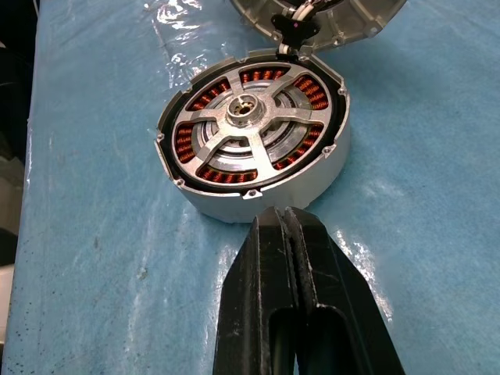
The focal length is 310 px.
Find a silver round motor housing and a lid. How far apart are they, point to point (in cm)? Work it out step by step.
Silver round motor housing: at (252, 140), depth ≈ 13.9 cm
Lid: at (344, 21), depth ≈ 14.9 cm
Offset across the image ≈ 7.5 cm
Depth offset = 14.9 - 13.9 = 1.0 cm
Straight-line distance = sqrt(offset across the image^2 + depth offset^2) = sqrt(7.5^2 + 1.0^2) = 7.6 cm
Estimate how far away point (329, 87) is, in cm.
14.2
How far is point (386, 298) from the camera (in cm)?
12.0
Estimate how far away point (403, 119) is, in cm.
15.8
